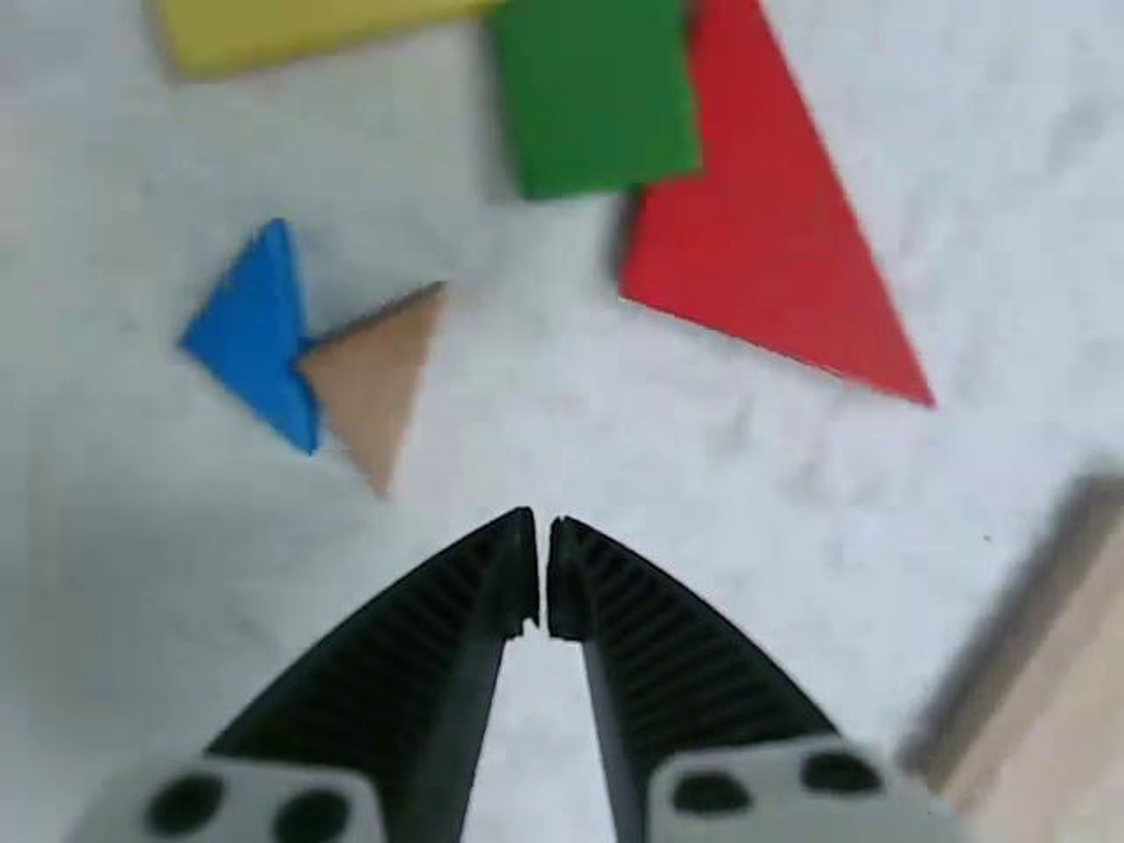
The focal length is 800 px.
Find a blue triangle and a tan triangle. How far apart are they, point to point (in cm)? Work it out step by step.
Blue triangle: at (260, 343), depth ≈ 17.2 cm
Tan triangle: at (373, 376), depth ≈ 17.6 cm
Offset in the image plane ≈ 2.4 cm
Depth offset = 17.6 − 17.2 = 0.4 cm
Distance = √(offset in the image plane² + depth offset²) = √(2.4² + 0.4²) = 2.4 cm
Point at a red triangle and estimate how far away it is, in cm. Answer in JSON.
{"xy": [756, 230], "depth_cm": 17.2}
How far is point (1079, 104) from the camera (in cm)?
17.5
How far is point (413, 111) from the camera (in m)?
0.175
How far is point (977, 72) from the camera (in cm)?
17.4
